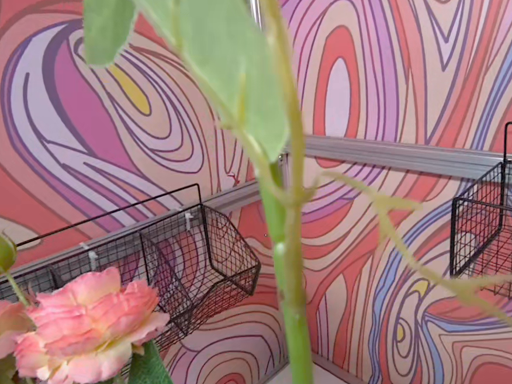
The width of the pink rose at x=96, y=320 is 5.2 centimeters.
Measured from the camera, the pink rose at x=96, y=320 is 20.7 centimeters away.
